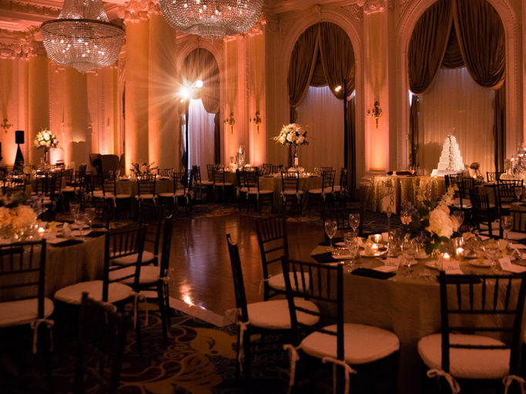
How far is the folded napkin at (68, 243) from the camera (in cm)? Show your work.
Endpoints: (52, 245), (81, 240)
Actual size ≈ 24.8 cm
Apparent size = √((81 − 52)² + (245 − 240)²) = 29 px
Focal length ≈ 540 px
Distance from the camera = focal length × actual size ÷ apparent size = 540 × 24.8 ÷ 29 = 461.8 cm
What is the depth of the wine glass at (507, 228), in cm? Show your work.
Endpoints: (504, 215), (508, 239)
Actual size ≈ 18.6 cm
Apparent size = √((508 − 504)² + (239 − 215)²) = 24 px
Distance from the camera = focal length × actual size ÷ apparent size = 540 × 18.6 ÷ 24 = 418.5 cm
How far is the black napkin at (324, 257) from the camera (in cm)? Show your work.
Endpoints: (311, 255), (337, 261)
Actual size ≈ 19.3 cm
Apparent size = √((337 − 311)² + (261 − 255)²) = 27 px
Distance from the camera = focal length × actual size ÷ apparent size = 540 × 19.3 ÷ 27 = 386.0 cm
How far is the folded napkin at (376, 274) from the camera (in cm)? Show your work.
Endpoints: (353, 270), (393, 276)
Actual size ≈ 25.2 cm
Apparent size = √((393 − 353)² + (276 − 270)²) = 40 px
Distance from the camera = focal length × actual size ÷ apparent size = 540 × 25.2 ÷ 40 = 340.2 cm
